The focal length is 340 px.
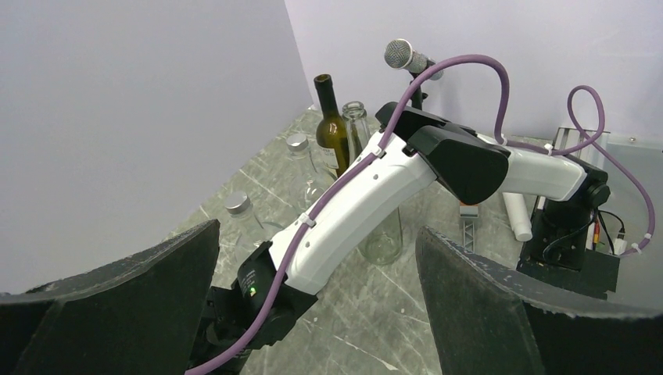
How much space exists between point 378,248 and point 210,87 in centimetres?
55.8

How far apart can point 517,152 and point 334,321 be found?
0.369 m

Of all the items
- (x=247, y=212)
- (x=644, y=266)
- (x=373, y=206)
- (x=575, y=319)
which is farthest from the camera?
(x=644, y=266)

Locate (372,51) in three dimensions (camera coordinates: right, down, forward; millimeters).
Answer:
(111, -365, 891)

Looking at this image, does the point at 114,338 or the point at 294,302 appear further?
the point at 294,302

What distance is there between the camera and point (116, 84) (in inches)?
25.34

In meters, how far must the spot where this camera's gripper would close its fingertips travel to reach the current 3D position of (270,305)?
0.197

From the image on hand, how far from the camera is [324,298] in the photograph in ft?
1.914

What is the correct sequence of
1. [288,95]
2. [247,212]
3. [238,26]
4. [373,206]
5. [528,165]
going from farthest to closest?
[288,95]
[238,26]
[247,212]
[528,165]
[373,206]

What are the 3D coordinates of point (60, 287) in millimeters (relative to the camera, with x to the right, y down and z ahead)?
(-61, 22, 76)

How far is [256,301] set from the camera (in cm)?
33.4

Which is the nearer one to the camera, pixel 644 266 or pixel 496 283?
pixel 496 283

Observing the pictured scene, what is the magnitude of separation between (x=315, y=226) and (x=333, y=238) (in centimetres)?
2.2

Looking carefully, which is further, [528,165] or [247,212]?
[247,212]

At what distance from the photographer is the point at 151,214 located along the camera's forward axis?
0.761m

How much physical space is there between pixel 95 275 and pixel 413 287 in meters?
0.535

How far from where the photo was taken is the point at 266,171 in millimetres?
905

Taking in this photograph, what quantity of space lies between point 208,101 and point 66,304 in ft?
2.706

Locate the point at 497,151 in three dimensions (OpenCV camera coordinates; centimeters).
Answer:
(16.1, -3.6, 32.4)

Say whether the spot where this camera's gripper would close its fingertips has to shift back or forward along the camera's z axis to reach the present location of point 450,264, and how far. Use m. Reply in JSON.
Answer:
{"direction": "back", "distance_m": 0.043}

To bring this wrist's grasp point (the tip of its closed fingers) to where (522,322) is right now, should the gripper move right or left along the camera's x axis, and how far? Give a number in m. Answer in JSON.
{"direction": "right", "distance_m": 0.045}

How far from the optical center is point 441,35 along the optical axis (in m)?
0.770

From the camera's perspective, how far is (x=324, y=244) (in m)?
0.324

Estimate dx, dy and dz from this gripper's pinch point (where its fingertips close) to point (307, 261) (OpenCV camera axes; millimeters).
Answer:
(-16, 51, 175)

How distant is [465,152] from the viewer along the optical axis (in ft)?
1.008

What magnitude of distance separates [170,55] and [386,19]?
19.86 inches

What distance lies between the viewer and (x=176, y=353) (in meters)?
0.109
